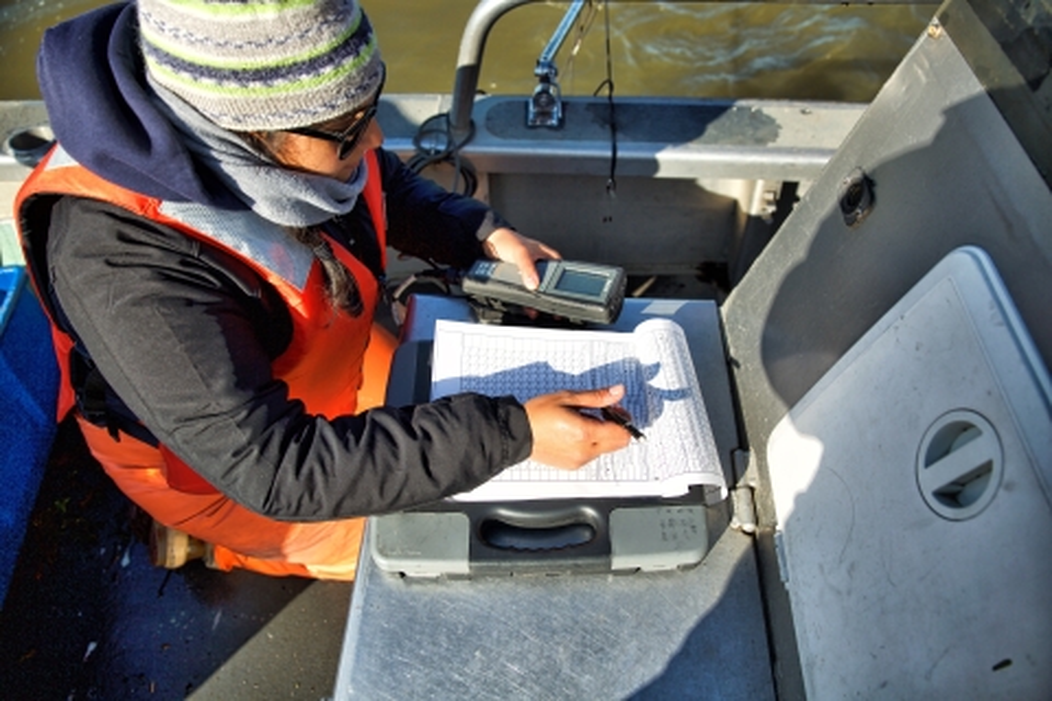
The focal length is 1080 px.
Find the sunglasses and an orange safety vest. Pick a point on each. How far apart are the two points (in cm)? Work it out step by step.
Sunglasses: at (349, 132), depth ≈ 110.8 cm
Orange safety vest: at (253, 244), depth ≈ 113.9 cm
Offset across the image ≈ 15.5 cm
Depth offset = 113.9 − 110.8 = 3.1 cm
Distance = √(offset across the image² + depth offset²) = √(15.5² + 3.1²) = 15.8 cm
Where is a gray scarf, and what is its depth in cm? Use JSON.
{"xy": [259, 169], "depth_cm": 108.9}
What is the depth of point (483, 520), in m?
1.155
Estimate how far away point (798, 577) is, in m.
1.096
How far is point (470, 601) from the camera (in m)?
1.143
